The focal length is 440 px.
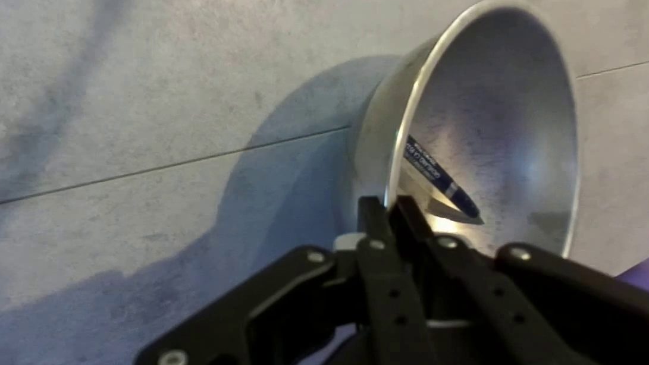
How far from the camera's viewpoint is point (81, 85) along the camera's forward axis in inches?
7.35

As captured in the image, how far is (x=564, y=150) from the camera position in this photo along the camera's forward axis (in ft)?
0.861

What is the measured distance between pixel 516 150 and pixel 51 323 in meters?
0.272

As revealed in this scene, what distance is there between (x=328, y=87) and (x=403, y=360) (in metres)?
0.194

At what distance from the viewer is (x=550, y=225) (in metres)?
0.273

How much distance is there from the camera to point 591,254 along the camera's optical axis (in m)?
0.431

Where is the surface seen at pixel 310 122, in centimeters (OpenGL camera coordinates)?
(-0.8, 3.5, -24.9)

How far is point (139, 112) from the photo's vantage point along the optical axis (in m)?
0.201

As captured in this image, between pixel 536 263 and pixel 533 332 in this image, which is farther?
pixel 536 263

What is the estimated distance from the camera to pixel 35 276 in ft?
0.636

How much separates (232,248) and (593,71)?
13.09 inches

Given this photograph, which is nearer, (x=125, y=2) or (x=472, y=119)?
(x=125, y=2)

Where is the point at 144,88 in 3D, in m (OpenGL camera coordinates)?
(-0.084, 0.044, -0.200)

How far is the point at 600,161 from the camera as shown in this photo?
0.407m

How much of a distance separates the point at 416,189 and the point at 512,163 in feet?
0.218

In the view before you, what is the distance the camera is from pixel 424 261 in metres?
0.131

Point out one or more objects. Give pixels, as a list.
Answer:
- bowl (513,99)
- dark blue pen (430,166)

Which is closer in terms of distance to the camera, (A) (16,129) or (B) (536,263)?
(B) (536,263)
